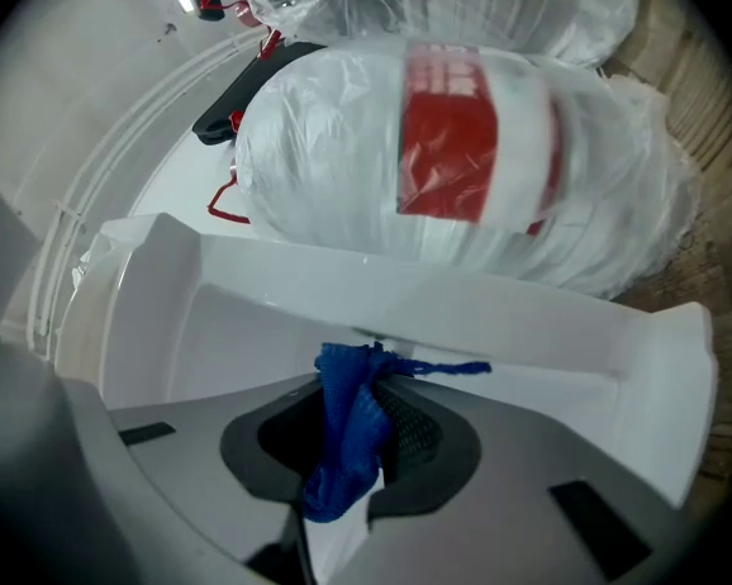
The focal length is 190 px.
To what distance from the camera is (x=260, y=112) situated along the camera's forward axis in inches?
4.75

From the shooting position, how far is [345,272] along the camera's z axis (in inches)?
3.84

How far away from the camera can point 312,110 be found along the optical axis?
0.337ft

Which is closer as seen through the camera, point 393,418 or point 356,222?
point 393,418

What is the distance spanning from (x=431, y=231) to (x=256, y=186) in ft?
0.505

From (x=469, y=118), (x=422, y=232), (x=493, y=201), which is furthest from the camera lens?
(x=422, y=232)

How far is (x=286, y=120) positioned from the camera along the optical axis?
112 mm

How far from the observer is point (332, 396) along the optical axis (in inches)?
3.42

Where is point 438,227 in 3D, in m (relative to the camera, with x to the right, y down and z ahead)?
(0.050, -0.044, 0.122)

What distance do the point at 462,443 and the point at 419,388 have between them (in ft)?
0.127

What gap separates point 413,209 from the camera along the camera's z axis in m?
0.119

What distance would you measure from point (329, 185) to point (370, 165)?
0.109 ft

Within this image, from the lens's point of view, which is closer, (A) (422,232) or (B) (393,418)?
(B) (393,418)

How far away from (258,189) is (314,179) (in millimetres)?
62

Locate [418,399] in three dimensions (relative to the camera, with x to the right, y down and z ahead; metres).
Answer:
(0.022, 0.045, 0.074)

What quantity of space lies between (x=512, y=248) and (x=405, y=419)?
0.416 feet

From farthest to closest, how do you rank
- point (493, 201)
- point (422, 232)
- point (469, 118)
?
point (422, 232)
point (493, 201)
point (469, 118)

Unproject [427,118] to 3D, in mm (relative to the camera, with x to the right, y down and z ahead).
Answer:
(37, -100, 83)

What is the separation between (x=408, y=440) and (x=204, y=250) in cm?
17.2

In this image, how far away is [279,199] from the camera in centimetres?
14.1

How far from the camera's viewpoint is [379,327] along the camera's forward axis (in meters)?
0.094

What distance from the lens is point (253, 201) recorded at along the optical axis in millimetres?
150

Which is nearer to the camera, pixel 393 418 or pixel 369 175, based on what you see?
pixel 393 418
